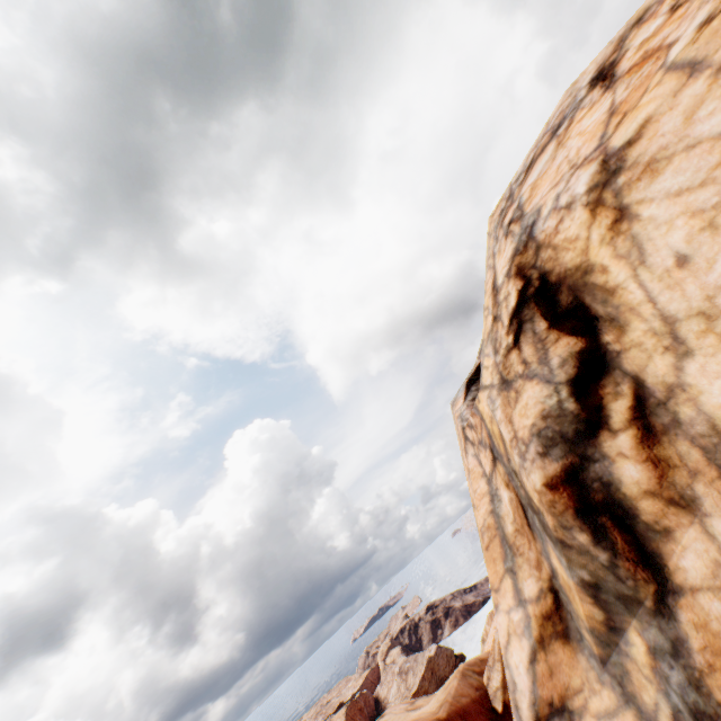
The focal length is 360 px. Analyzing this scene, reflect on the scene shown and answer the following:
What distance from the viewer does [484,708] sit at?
10398 mm

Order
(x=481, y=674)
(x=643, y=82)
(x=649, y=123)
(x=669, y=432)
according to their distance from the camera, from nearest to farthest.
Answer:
(x=669, y=432), (x=649, y=123), (x=643, y=82), (x=481, y=674)

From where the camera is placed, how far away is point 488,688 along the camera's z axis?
1088 centimetres

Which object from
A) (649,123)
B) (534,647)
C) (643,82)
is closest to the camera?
(649,123)

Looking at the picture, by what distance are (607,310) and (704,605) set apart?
2687 millimetres

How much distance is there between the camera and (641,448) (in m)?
3.44

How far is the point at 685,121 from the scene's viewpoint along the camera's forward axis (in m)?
3.21

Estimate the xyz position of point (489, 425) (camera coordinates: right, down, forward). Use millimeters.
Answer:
(2022, 1016, 5652)

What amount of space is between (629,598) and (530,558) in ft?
5.02

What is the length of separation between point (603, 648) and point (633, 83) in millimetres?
5930

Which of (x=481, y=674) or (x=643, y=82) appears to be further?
(x=481, y=674)

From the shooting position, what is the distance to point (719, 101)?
299 cm

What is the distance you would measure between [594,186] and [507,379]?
8.19ft

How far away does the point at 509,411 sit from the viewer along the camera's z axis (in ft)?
16.1

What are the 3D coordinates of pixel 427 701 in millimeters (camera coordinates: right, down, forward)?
(4210, 21402, 22641)

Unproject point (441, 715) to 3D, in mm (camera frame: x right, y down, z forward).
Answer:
(2247, 9913, 10055)

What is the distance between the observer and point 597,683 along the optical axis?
11.9ft

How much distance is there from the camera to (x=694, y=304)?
122 inches

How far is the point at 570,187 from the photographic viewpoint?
436cm

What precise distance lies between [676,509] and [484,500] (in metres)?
3.26

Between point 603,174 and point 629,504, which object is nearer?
point 629,504

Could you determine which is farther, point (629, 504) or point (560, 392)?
point (560, 392)

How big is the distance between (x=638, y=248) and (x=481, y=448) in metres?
3.88
